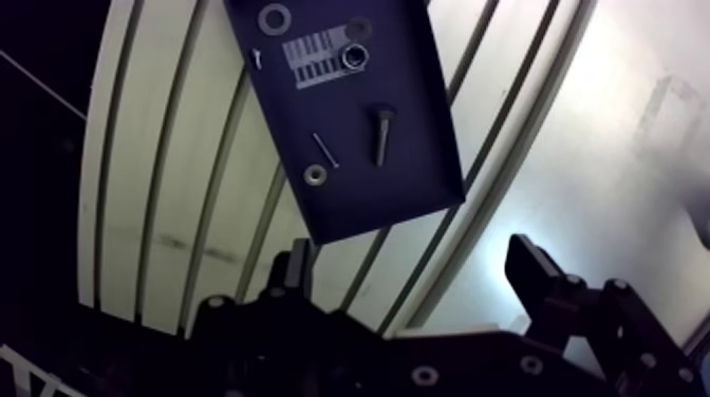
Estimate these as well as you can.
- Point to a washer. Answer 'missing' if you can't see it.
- (x=316, y=174)
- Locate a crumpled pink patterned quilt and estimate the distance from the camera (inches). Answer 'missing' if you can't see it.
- missing
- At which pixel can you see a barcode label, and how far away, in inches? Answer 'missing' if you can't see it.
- (x=316, y=58), 10.9 inches
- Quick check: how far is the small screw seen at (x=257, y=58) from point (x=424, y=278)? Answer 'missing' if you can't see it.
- Just about 9.8 inches.
